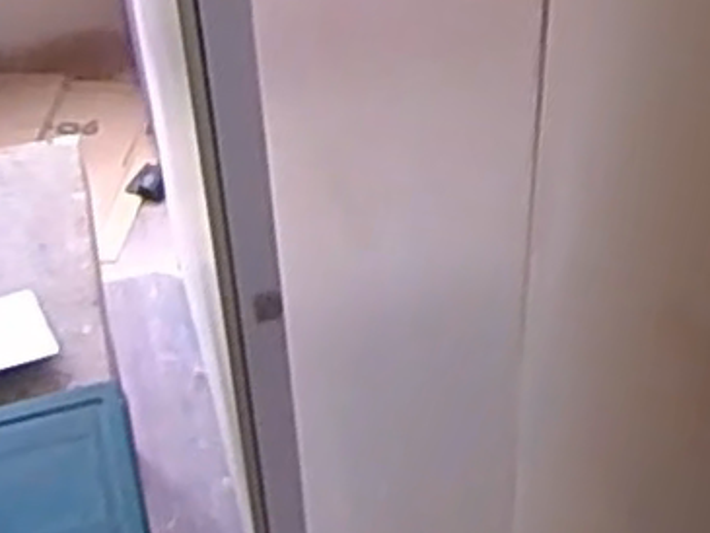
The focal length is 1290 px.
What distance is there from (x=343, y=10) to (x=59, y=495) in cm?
82.5

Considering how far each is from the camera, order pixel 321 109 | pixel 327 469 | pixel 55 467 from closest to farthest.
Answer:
1. pixel 321 109
2. pixel 327 469
3. pixel 55 467

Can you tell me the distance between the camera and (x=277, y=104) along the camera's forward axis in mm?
936

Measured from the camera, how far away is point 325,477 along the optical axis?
109.5 cm

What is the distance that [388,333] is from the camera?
1.045 meters

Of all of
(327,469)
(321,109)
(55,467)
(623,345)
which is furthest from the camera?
(55,467)

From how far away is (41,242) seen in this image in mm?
1895

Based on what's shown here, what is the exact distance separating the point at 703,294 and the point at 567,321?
0.042 metres

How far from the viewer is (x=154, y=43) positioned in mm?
2532

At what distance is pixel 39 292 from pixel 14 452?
330 mm

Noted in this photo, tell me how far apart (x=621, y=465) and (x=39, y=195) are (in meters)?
1.642

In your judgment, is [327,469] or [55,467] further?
[55,467]

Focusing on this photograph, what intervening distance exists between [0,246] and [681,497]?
158.8 centimetres

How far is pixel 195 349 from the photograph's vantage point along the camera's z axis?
9.057ft

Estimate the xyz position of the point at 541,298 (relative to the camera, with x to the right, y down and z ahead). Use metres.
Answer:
(0.057, 0.010, 0.398)

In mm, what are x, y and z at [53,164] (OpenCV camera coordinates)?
(-480, -164, 2051)

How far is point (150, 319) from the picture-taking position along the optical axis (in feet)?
9.196

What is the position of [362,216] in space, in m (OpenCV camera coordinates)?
(0.006, -0.039, 1.006)

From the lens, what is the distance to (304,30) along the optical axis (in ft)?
2.953

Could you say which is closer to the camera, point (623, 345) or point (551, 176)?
point (551, 176)

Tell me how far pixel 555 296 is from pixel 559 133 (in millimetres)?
62

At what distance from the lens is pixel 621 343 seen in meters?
0.409

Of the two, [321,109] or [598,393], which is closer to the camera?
[598,393]
